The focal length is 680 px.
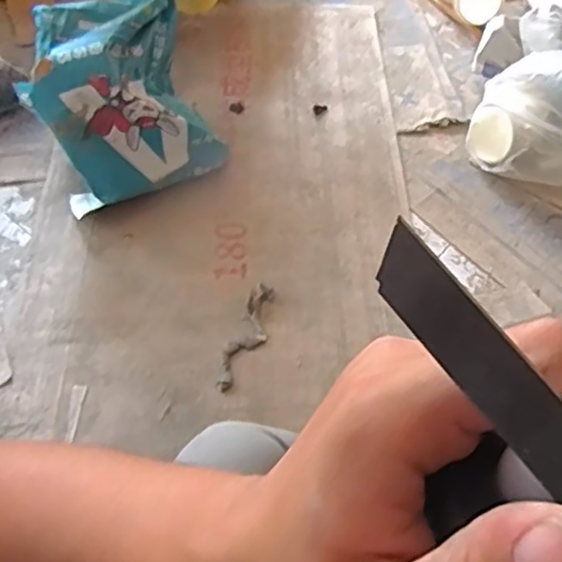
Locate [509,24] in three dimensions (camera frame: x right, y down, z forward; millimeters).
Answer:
(498, -558, 1414)

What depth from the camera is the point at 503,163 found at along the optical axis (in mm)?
1306

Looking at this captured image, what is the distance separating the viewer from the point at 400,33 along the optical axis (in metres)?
1.618

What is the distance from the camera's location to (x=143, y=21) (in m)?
1.216

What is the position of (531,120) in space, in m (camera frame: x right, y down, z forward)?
(0.494, -0.318, 1.290)

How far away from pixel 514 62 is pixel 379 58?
33.6cm

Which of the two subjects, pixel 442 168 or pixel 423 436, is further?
pixel 442 168

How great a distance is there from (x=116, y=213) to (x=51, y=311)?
0.719 feet

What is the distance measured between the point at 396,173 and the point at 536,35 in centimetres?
41.6

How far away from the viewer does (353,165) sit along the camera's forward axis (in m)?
1.356

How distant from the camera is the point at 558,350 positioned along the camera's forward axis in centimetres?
15.2

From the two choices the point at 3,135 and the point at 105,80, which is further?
the point at 3,135

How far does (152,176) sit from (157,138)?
2.88 inches

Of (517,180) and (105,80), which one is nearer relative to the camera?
(105,80)

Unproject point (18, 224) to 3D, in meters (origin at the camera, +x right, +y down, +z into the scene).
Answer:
(-0.491, -0.110, 1.304)

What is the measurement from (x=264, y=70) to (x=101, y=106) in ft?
1.608

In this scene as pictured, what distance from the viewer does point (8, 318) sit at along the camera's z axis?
117.2 cm

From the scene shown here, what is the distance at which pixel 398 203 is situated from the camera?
1296 millimetres

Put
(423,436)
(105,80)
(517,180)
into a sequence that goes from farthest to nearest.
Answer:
(517,180) → (105,80) → (423,436)

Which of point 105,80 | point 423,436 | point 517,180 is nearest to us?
point 423,436

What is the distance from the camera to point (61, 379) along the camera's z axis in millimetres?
1111

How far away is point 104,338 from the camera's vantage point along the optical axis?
3.767ft

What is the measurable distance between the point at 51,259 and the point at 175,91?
1.509ft
